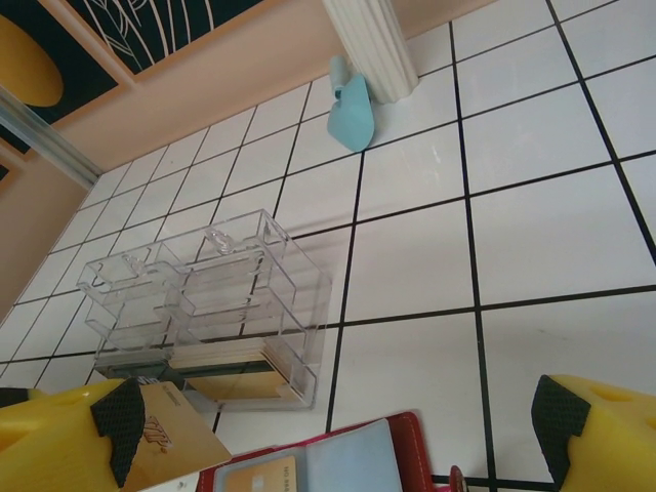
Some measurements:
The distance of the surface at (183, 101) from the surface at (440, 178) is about 20.3 in.
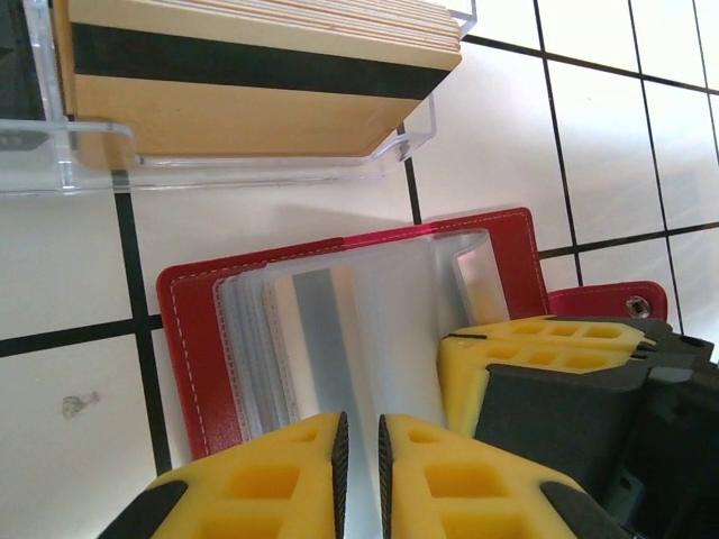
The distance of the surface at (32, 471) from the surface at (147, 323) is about 1.6 in.
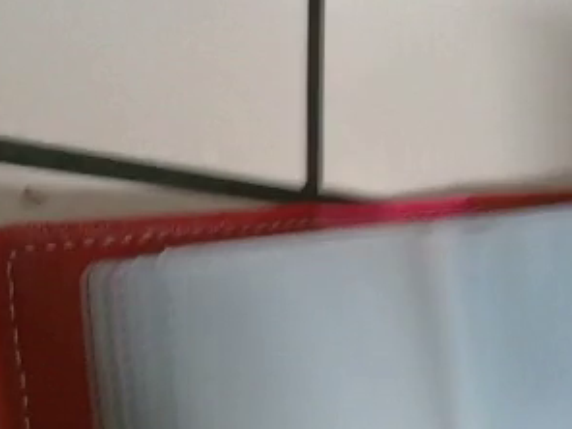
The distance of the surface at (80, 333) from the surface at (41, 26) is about 1.8 in.
